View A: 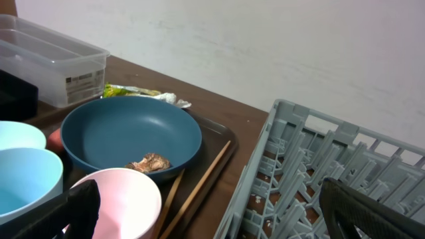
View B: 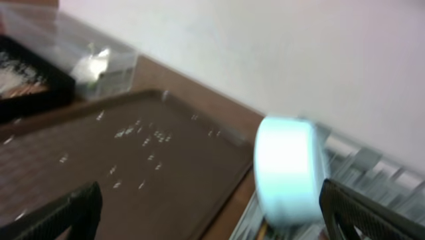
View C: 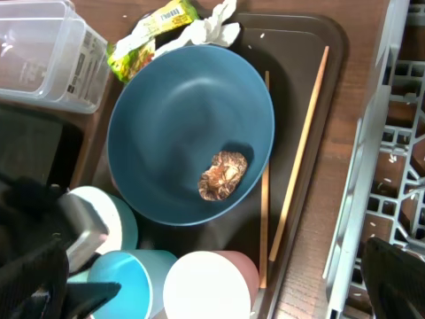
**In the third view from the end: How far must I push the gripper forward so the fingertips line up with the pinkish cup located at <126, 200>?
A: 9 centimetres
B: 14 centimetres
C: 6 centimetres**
C

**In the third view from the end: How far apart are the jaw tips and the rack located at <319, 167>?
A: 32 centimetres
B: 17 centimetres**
A

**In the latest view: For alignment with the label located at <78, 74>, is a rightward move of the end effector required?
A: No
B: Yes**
A

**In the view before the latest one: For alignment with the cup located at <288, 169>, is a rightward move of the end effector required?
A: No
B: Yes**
B

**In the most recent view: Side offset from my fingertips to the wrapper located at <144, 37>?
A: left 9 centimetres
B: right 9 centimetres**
A

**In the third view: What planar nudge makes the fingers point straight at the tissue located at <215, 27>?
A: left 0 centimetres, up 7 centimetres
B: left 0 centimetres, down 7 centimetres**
A

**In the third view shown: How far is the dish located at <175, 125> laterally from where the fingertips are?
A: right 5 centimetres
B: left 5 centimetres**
B

